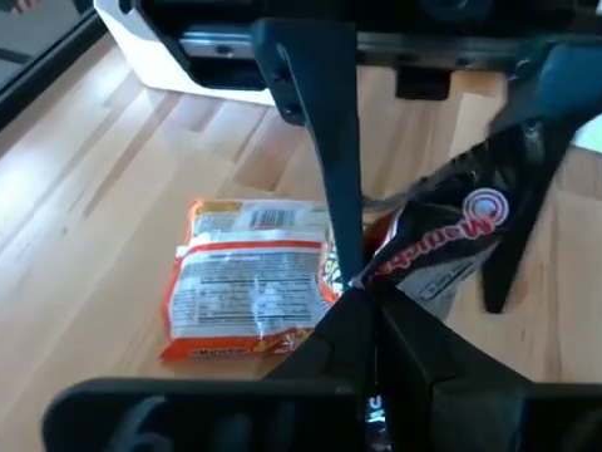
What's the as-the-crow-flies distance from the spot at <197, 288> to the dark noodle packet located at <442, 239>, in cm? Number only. 19.3
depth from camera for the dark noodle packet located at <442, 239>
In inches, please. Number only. 4.1
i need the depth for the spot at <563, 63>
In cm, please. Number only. 10.1
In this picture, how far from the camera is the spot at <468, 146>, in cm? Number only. 35.3
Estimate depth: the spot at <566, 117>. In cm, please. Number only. 10.6
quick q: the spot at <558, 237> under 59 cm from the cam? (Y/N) Y.
